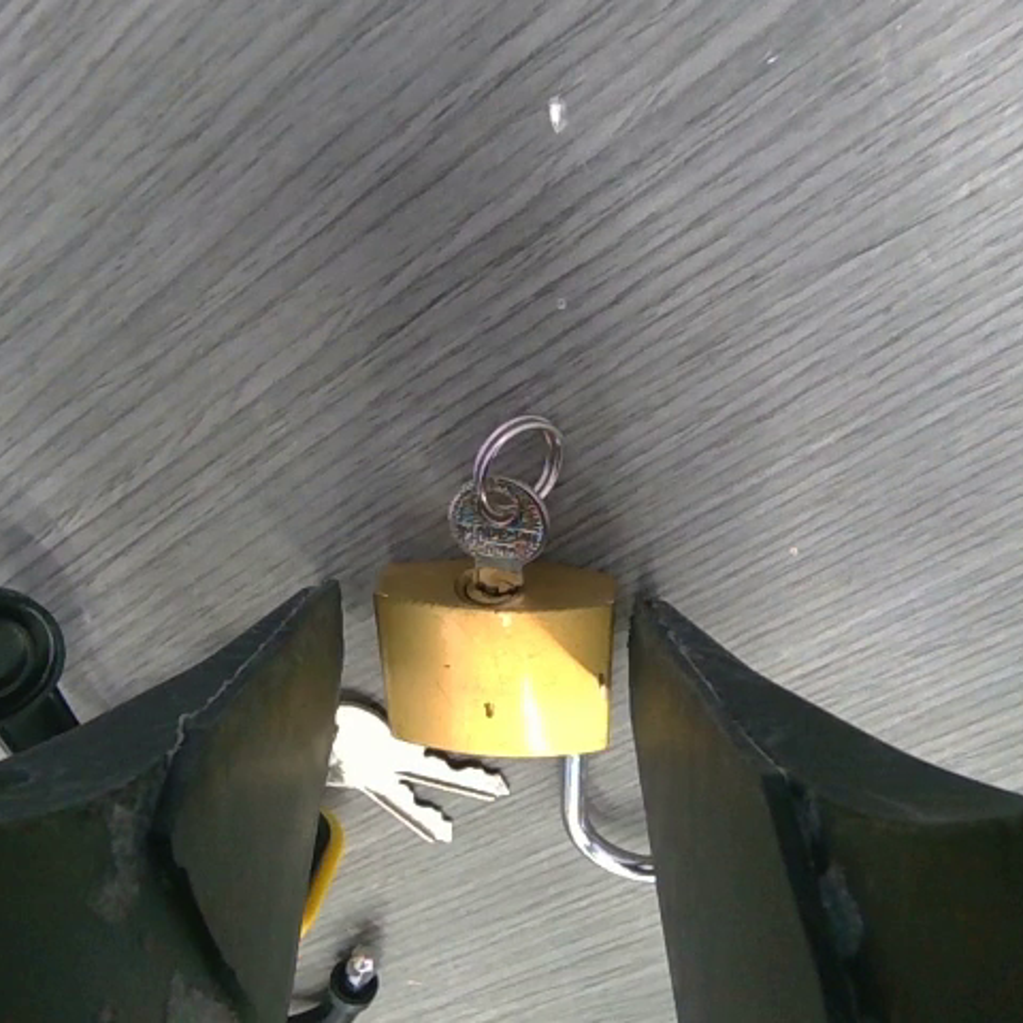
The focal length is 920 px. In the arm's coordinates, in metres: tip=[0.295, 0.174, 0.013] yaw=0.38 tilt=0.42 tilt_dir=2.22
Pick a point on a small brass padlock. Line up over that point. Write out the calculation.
Small brass padlock: at (493, 623)
Where the gripper would land: (476, 618)
Gap right in the picture ≈ 0.004 m
Gap up in the picture ≈ 0.008 m
Picture right, in the arm's axes = (cos(yaw), sin(yaw)) = (cos(0.38), sin(0.38)) = (0.929, 0.371)
Picture up, in the arm's axes = (-sin(yaw), cos(yaw)) = (-0.371, 0.929)
Move = gap right * picture right + gap up * picture up = 0.004 * (0.929, 0.371) + 0.008 * (-0.371, 0.929) = (0.001, 0.009) m
Goal = tip + move = (0.295, 0.174) + (0.001, 0.009) = (0.296, 0.183) m
Length of the move = sqrt(0.001^2 + 0.009^2) = 0.009 m
Lined up before the move (within 0.02 m)? 0.009 < 0.02, so yes
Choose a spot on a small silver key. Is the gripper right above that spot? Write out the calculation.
Small silver key: at (374, 761)
Where the gripper would land: (476, 618)
Gap right in the picture ≈ -0.019 m
Gap up in the picture ≈ -0.034 m
Picture right, in the arm's axes = (cos(yaw), sin(yaw)) = (cos(0.38), sin(0.38)) = (0.929, 0.371)
Picture up, in the arm's axes = (-sin(yaw), cos(yaw)) = (-0.371, 0.929)
Move = gap right * picture right + gap up * picture up = -0.019 * (0.929, 0.371) + (-0.034) * (-0.371, 0.929) = (-0.005, -0.039) m
Goal = tip + move = (0.295, 0.174) + (-0.005, -0.039) = (0.290, 0.135) m
Length of the move = sqrt((-0.005)^2 + (-0.039)^2) = 0.039 m
Lined up (within 0.02 m)? 0.039 >= 0.02, so no
